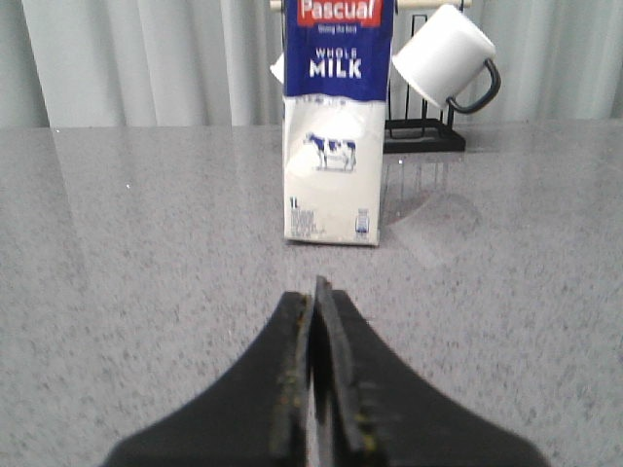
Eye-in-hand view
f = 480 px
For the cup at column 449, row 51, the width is 11.3 cm.
